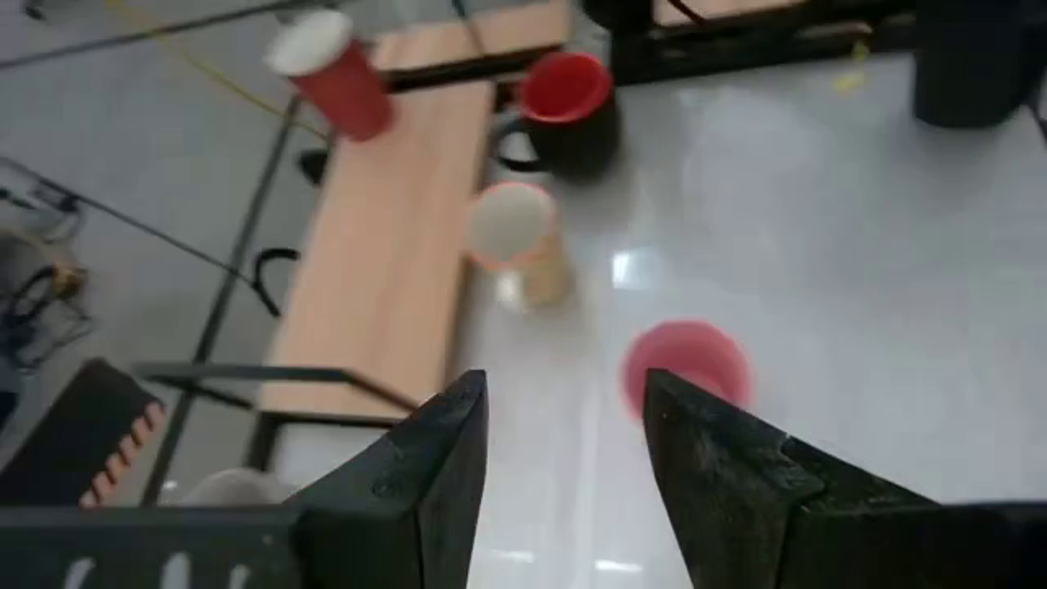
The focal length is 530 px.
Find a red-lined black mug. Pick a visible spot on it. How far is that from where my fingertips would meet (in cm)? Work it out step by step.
Where the fingertips would meet: at (576, 392), depth ≈ 11.0 cm
Red-lined black mug: at (568, 121), depth ≈ 48.2 cm
Ahead = object depth - fingertip depth = 48.2 - 11.0 = 37.2 cm
Right of the fingertips ≈ 2.7 cm
Down from the fingertips ≈ -18.1 cm
Distance = √(ahead² + right² + down²) = √(37.2² + 2.7² + (-18.1)²) = 41.5 cm
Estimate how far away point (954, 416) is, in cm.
39.0
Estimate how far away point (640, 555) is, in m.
0.41
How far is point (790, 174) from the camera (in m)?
0.51
